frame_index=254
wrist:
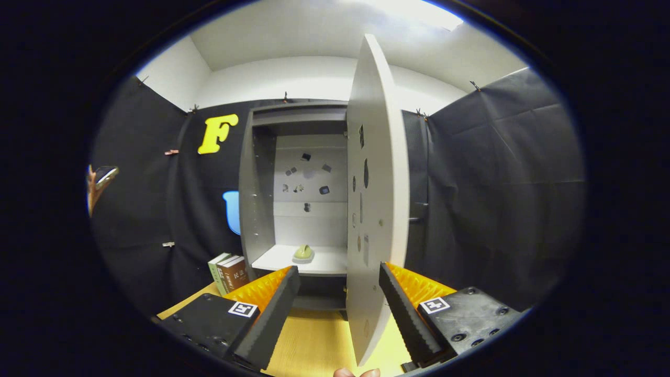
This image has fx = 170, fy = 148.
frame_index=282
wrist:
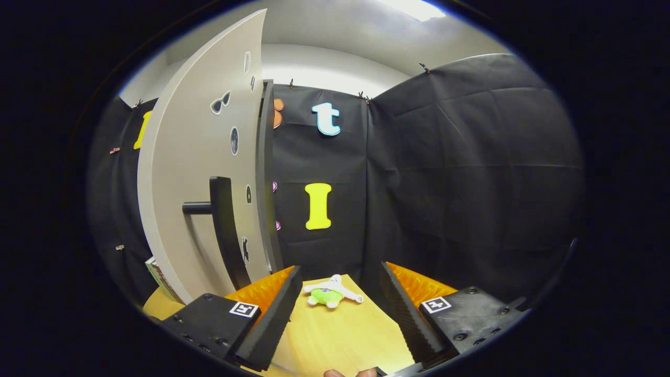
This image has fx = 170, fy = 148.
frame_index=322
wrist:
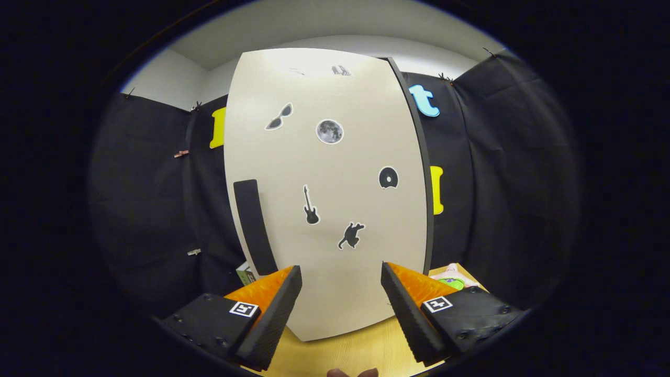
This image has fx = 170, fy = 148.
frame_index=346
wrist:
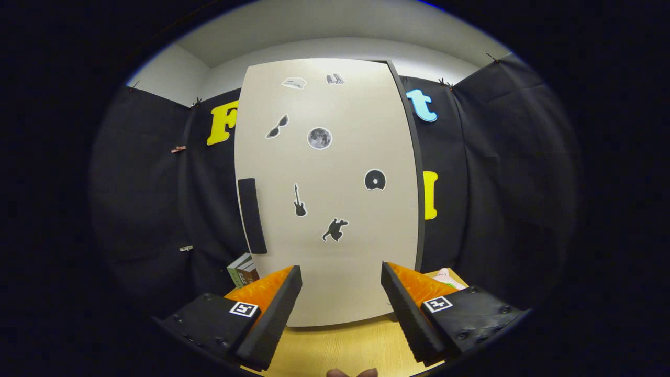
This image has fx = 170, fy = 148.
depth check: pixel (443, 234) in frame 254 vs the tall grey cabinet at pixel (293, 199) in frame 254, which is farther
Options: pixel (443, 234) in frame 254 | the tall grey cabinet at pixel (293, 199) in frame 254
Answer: pixel (443, 234) in frame 254
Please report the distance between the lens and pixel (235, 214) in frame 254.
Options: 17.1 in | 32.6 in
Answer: 32.6 in
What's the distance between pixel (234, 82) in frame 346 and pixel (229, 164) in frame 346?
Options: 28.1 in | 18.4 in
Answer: 28.1 in
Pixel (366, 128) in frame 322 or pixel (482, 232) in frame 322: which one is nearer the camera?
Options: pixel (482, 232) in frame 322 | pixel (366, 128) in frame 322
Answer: pixel (366, 128) in frame 322
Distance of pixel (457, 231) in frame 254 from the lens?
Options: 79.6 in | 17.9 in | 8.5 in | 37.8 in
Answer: 37.8 in
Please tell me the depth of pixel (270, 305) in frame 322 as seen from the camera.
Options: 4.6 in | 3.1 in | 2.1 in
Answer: 3.1 in
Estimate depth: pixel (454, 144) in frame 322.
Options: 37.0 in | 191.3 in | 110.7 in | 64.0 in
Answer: 37.0 in
